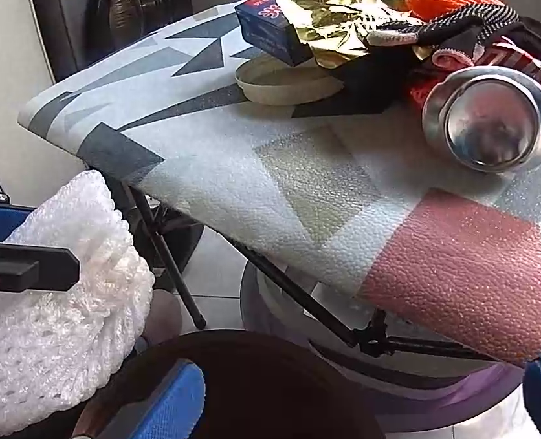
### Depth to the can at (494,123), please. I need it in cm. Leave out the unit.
15.7

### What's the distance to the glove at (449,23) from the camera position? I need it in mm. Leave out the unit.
191

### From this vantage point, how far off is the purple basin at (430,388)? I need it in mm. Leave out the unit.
443

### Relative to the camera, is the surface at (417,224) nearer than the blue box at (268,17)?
Yes.

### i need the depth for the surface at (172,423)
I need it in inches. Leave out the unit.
3.7

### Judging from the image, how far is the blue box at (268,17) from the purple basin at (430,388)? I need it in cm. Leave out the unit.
45.5

